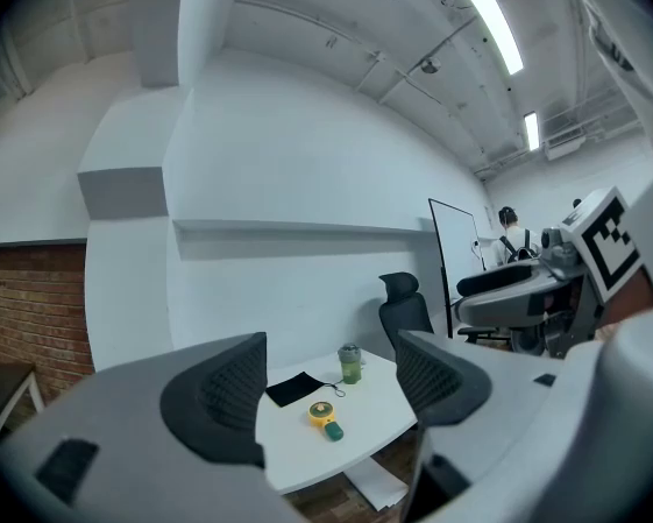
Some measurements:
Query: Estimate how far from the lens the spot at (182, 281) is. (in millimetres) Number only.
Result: 685
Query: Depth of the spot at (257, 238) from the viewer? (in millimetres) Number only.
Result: 882
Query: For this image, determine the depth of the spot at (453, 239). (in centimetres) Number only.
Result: 131.7
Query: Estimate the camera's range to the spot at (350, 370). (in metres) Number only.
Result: 0.605
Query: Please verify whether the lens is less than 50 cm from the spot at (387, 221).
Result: nope
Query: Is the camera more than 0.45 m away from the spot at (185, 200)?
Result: yep
